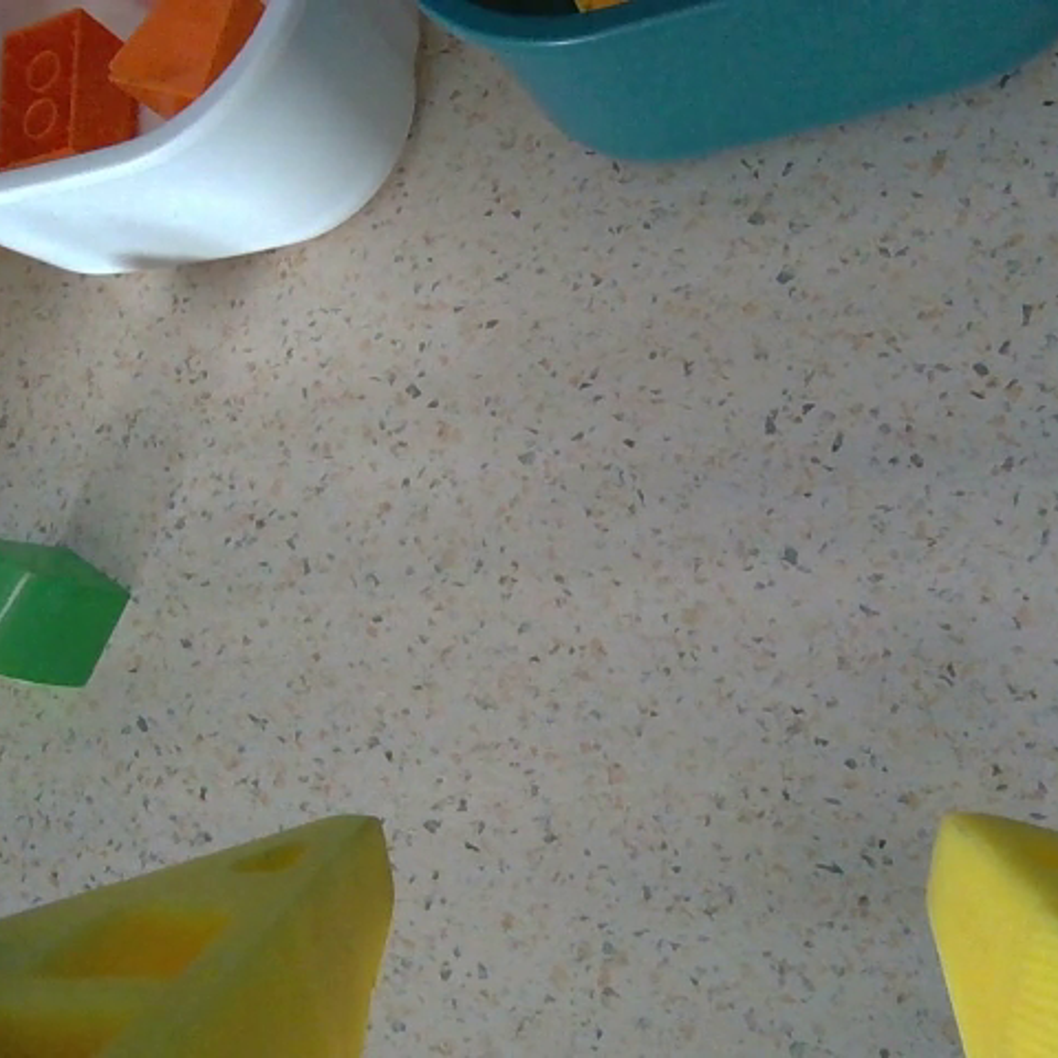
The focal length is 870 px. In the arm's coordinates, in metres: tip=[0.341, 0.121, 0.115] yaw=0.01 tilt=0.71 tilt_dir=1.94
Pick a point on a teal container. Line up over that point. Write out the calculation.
Teal container: pixel (644, 78)
Going straight down, the gripper lands at: (790, 780)
Offset right in the picture ≈ -0.017 m
Offset up in the picture ≈ 0.140 m
Picture right, in the arm's axes = (cos(yaw), sin(yaw)) = (cos(0.01), sin(0.01)) = (1.000, 0.010)
Picture up, in the arm's axes = (-sin(yaw), cos(yaw)) = (-0.010, 1.000)
Move = offset right × picture right + offset up × picture up = -0.017 × (1.000, 0.010) + 0.140 × (-0.010, 1.000) = (-0.018, 0.140) m
Goal = tip + move = (0.341, 0.121) + (-0.018, 0.140) = (0.323, 0.261) m
Length of the move = √((-0.018)² + 0.140²) = 0.141 m
Lined up to begin with (within 0.02 m)? 0.141 ≥ 0.02, so no
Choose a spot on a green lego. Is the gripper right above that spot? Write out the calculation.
Green lego: pixel (27, 611)
Going straight down, the gripper lands at: (790, 780)
Offset right in the picture ≈ -0.203 m
Offset up in the picture ≈ 0.043 m
Picture right, in the arm's axes = (cos(yaw), sin(yaw)) = (cos(0.01), sin(0.01)) = (1.000, 0.010)
Picture up, in the arm's axes = (-sin(yaw), cos(yaw)) = (-0.010, 1.000)
Move = offset right × picture right + offset up × picture up = -0.203 × (1.000, 0.010) + 0.043 × (-0.010, 1.000) = (-0.203, 0.041) m
Goal = tip + move = (0.341, 0.121) + (-0.203, 0.041) = (0.138, 0.162) m
Length of the move = √((-0.203)² + 0.041²) = 0.207 m
Lined up (within 0.02 m)? 0.207 ≥ 0.02, so no
